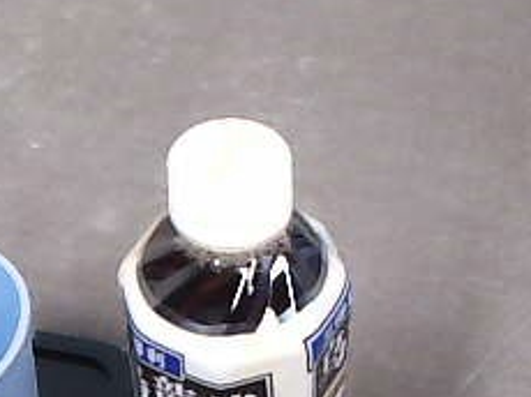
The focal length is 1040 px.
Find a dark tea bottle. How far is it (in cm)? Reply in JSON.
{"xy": [234, 285], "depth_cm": 25.7}
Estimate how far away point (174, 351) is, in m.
0.263
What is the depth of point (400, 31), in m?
0.612
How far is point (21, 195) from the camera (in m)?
0.537
